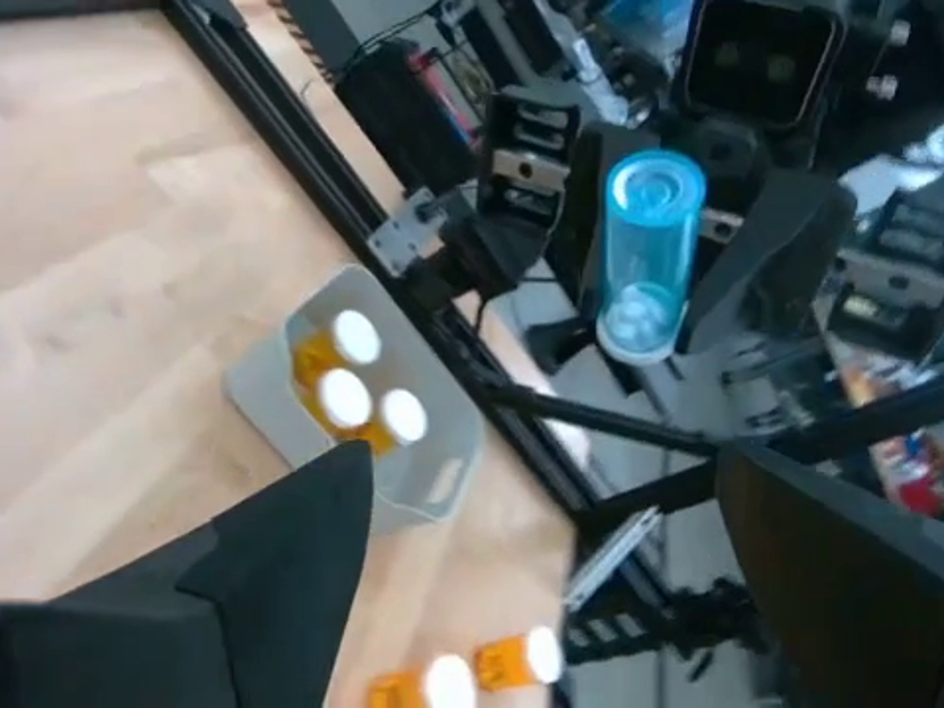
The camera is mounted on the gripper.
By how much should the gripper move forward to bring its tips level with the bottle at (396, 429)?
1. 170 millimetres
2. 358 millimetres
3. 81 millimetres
2. 358 millimetres
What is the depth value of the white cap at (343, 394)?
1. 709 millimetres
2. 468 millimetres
2. 468 millimetres
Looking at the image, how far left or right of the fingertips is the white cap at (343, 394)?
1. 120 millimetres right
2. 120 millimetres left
2. 120 millimetres left
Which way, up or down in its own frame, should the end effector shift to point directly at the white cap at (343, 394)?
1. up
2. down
2. down
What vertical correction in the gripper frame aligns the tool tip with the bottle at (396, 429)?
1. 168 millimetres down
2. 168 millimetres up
1. 168 millimetres down
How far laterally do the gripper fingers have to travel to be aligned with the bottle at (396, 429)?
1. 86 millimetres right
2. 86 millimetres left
2. 86 millimetres left
